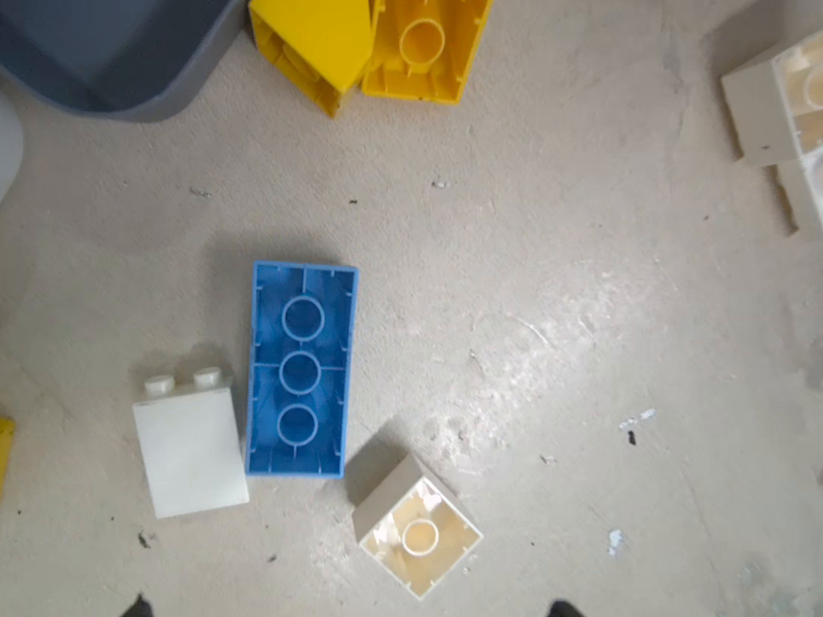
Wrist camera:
<question>If the fingers spread to 0.7 inches, is the loose blue brick at (299,370) narrow enough for them? Reply YES or NO.</question>
<answer>NO.</answer>
<question>in the photo, does the loose blue brick at (299,370) have to go down or up to get to the cream cube at (417,526)?</question>
<answer>down</answer>
<question>Right or left? Which way must the white brick at (190,451) be moved for it to appear horizontally centred in the photo?</question>
<answer>right</answer>
<question>To end up at the white brick at (190,451), should the cream cube at (417,526) be nudged left or right?</question>
<answer>left</answer>
